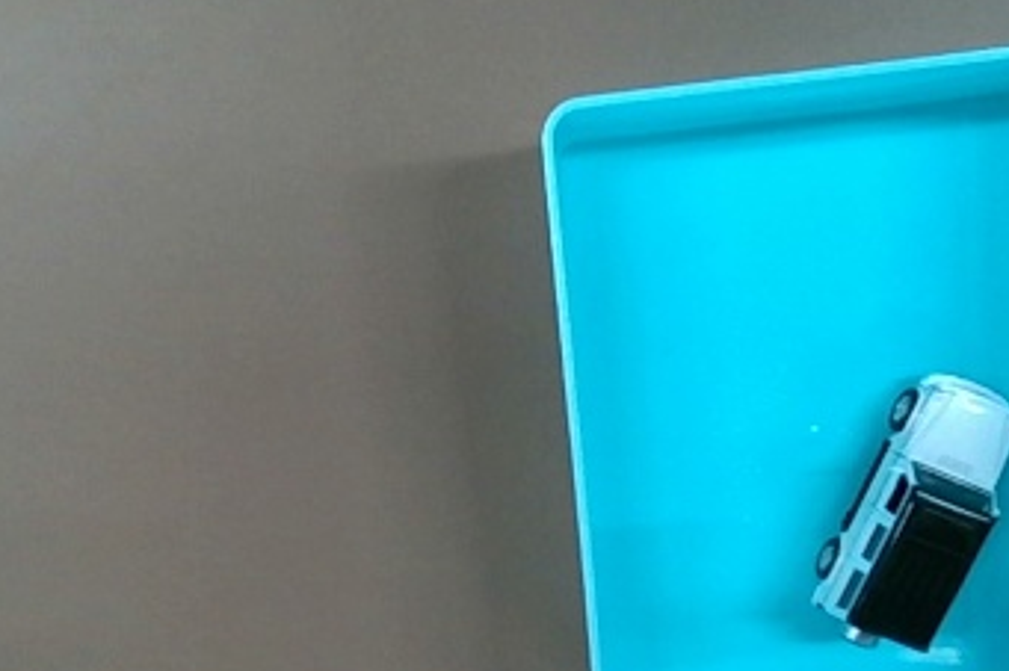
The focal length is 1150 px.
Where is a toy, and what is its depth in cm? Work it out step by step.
Location: (918, 521)
Opposite edges: (856, 639), (981, 388)
Apparent size = √((981 - 856)² + (639 - 388)²) = 280 px
Physical size ≈ 13.0 cm
Depth = focal length × physical size / apparent size = 1150 × 13.0 / 280 = 53.4 cm
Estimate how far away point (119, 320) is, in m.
0.555
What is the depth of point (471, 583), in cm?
58.1
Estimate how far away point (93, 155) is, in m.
0.537
